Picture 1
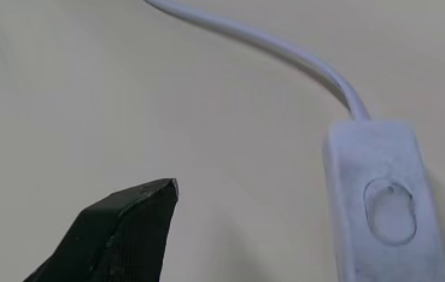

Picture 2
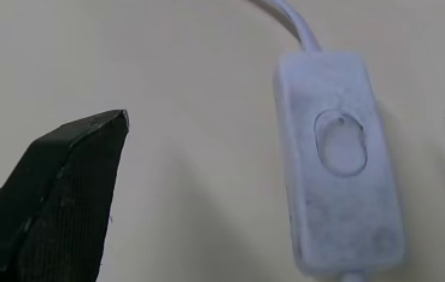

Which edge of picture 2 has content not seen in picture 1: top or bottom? Bottom
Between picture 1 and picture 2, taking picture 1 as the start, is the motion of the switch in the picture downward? No
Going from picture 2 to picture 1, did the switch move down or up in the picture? Down
